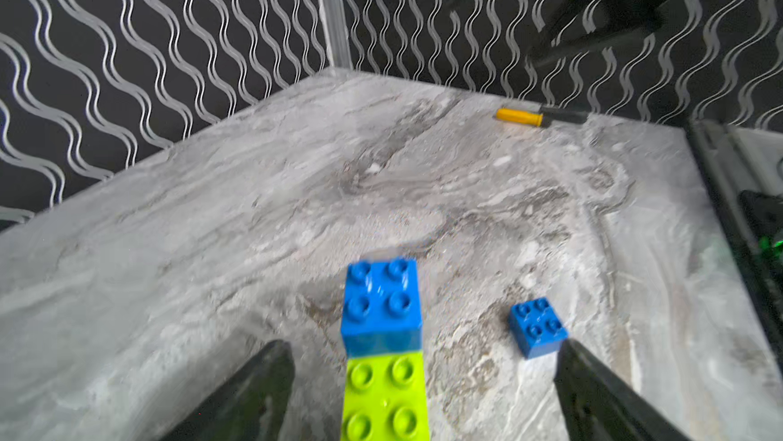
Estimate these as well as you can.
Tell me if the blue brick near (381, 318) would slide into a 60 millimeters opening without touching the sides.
Yep.

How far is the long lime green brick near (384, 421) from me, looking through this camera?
Approximately 101 millimeters.

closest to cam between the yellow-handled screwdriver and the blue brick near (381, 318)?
The blue brick.

